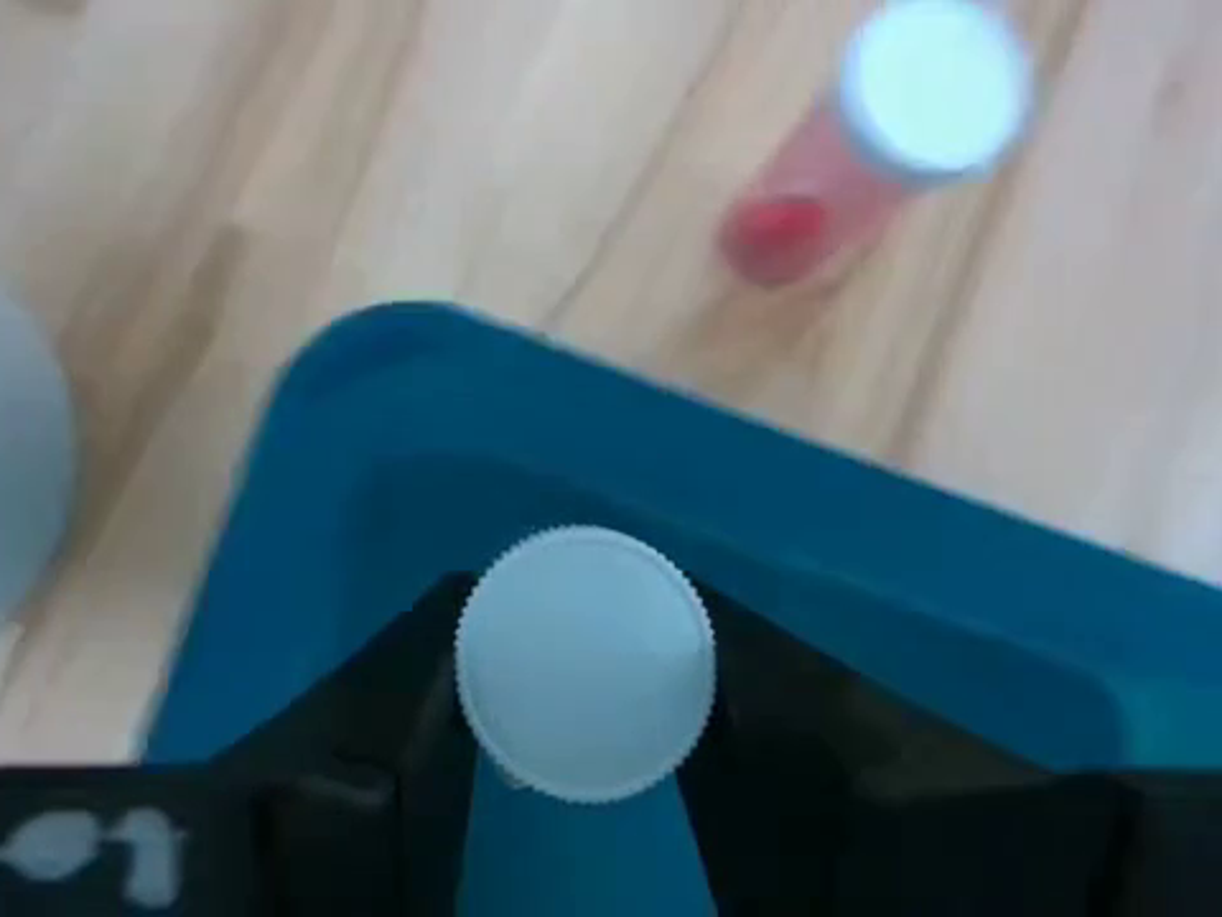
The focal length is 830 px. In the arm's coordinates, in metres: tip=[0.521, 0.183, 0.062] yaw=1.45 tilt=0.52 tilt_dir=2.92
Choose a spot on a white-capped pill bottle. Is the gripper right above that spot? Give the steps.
White-capped pill bottle: pixel (584, 666)
Where the gripper would land: (577, 610)
Error right in the image ≈ -0.003 m
Error up in the image ≈ -0.005 m
Image right, in the arm's axes = (cos(yaw), sin(yaw)) = (cos(1.45), sin(1.45)) = (0.121, 0.993)
Image up, in the arm's axes = (-sin(yaw), cos(yaw)) = (-0.993, 0.121)
Move = error right * image right + error up * image up = -0.003 * (0.121, 0.993) + (-0.005) * (-0.993, 0.121) = (0.005, -0.004) m
New position = tip + move = (0.521, 0.183) + (0.005, -0.004) = (0.526, 0.179) m
Length of the move = sqrt(0.005^2 + (-0.004)^2) = 0.006 m
Lined up (within 0.02 m)? 0.006 < 0.02, so yes
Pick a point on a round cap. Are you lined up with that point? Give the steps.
Round cap: pixel (584, 599)
Where the gripper would land: (577, 610)
Error right in the image ≈ -0.003 m
Error up in the image ≈ 0.002 m
Image right, in the arm's axes = (cos(yaw), sin(yaw)) = (cos(1.45), sin(1.45)) = (0.121, 0.993)
Image up, in the arm's axes = (-sin(yaw), cos(yaw)) = (-0.993, 0.121)
Move = error right * image right + error up * image up = -0.003 * (0.121, 0.993) + 0.002 * (-0.993, 0.121) = (-0.002, -0.003) m
New position = tip + move = (0.521, 0.183) + (-0.002, -0.003) = (0.519, 0.180) m
Length of the move = sqrt((-0.002)^2 + (-0.003)^2) = 0.004 m
Lined up (within 0.02 m)? 0.004 < 0.02, so yes
